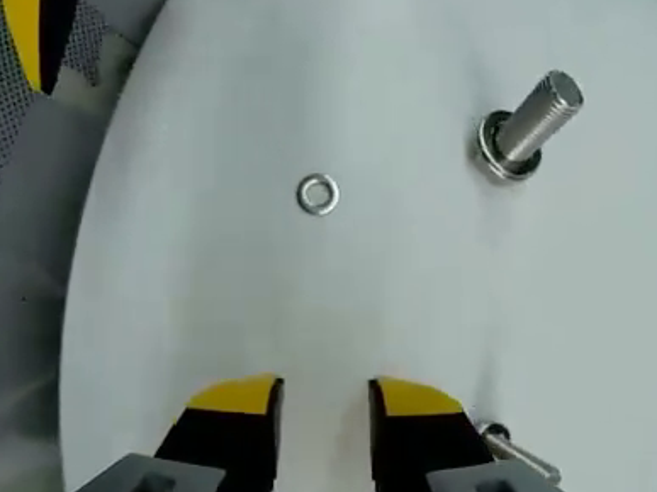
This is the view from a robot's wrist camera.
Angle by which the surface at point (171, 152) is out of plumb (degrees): 90 degrees
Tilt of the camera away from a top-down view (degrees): 11 degrees
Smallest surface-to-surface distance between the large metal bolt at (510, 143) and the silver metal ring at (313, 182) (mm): 67 mm
